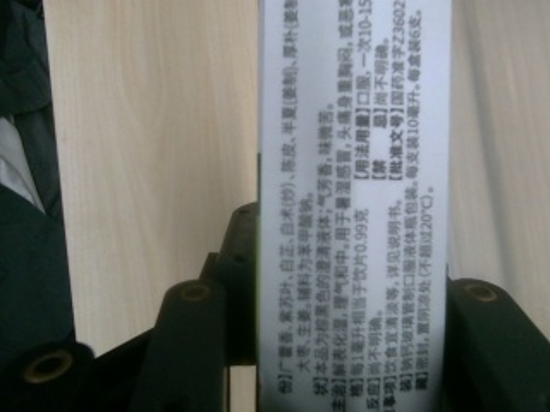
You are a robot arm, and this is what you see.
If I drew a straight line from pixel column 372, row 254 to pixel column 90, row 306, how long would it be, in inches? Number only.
9.8
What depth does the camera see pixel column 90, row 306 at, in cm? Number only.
25.7
